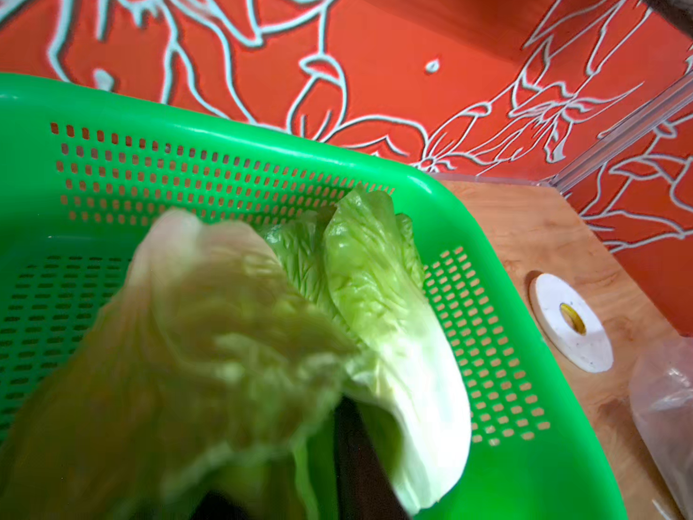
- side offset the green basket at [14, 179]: 16.5 cm left
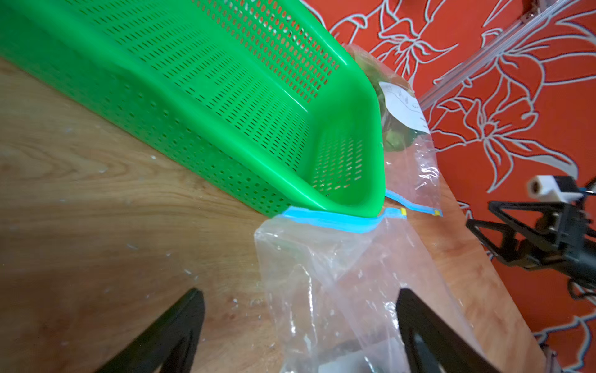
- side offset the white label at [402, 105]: 18.9 cm right
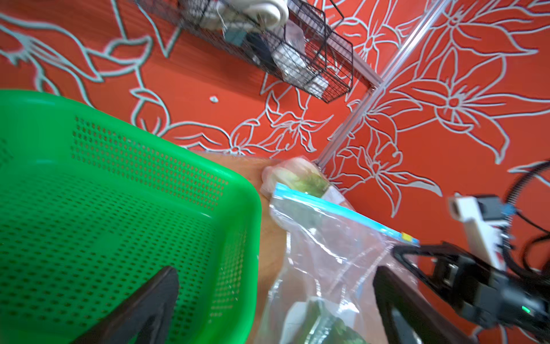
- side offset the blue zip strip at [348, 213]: 9.4 cm right
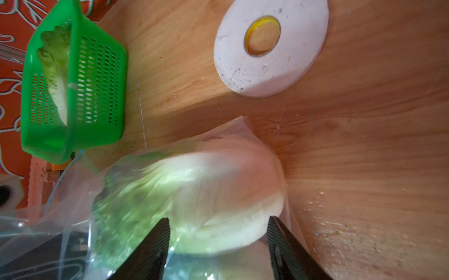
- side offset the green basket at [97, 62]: 21.8 cm left
